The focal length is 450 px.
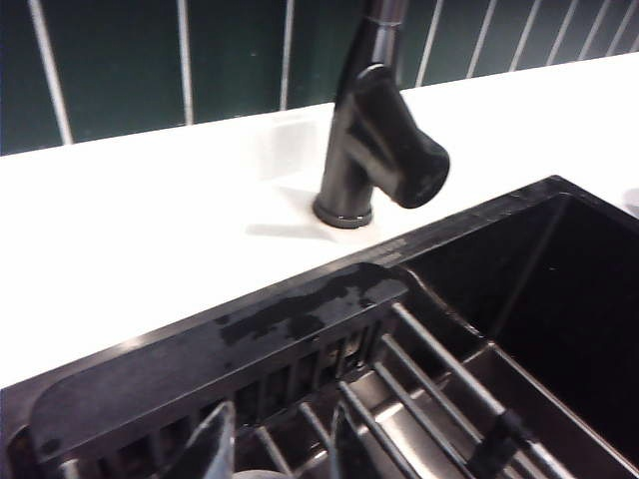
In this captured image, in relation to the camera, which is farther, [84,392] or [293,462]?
[293,462]

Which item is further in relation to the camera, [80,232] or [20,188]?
[80,232]

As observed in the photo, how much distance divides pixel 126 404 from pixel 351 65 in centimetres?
22.3

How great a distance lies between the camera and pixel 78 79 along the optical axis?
10.36 inches

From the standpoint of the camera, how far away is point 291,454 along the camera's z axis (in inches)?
11.29

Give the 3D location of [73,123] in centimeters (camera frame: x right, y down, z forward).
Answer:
(-15.4, -7.1, 27.5)

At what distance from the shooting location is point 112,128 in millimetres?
291

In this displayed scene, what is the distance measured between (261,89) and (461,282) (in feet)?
0.767

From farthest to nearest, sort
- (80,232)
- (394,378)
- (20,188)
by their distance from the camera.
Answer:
(394,378)
(80,232)
(20,188)

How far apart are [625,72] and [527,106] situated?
8.66 inches

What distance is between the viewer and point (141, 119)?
299mm

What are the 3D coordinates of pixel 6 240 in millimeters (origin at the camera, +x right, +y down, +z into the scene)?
(-199, 0, 281)

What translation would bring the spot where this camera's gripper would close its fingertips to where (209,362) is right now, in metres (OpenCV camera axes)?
(-0.051, 0.024, 0.136)

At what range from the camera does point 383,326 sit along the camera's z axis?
0.300 metres

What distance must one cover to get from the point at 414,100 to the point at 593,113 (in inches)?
12.42

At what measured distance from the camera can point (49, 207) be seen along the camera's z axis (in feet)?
0.936

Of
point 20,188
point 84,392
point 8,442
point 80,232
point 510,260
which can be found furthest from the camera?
point 510,260

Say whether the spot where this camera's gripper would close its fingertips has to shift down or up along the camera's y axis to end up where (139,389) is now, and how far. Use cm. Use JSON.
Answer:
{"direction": "down", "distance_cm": 3.2}

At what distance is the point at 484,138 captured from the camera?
1.665ft

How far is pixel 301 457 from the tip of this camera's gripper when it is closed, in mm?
216

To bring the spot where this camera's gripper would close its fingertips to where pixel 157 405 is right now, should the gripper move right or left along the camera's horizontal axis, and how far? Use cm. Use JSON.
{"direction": "left", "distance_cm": 7.0}

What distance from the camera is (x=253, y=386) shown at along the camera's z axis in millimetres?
251

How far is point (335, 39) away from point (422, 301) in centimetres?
21.9

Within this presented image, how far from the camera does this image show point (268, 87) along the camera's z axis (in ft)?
1.121

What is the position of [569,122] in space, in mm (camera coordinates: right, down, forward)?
(305, -150, 575)

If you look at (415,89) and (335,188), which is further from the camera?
(415,89)

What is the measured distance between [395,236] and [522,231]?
0.145 metres
